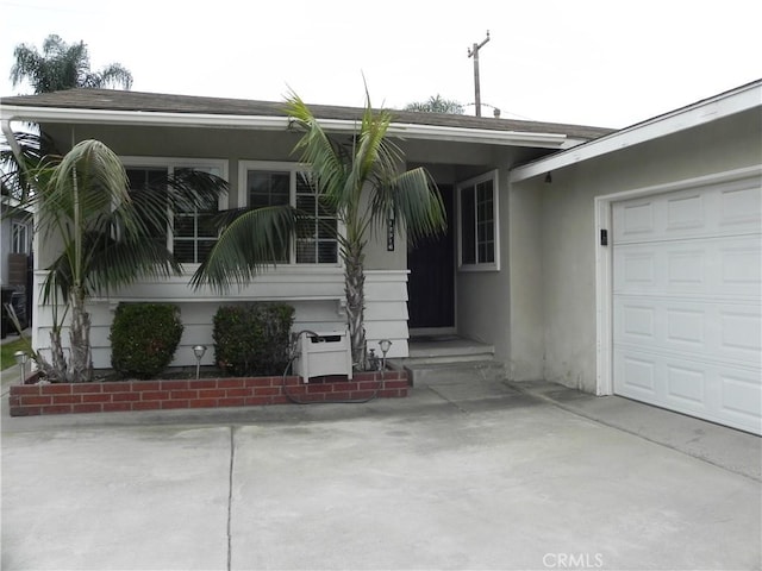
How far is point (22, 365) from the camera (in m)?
6.098
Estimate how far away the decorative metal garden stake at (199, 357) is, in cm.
628.9
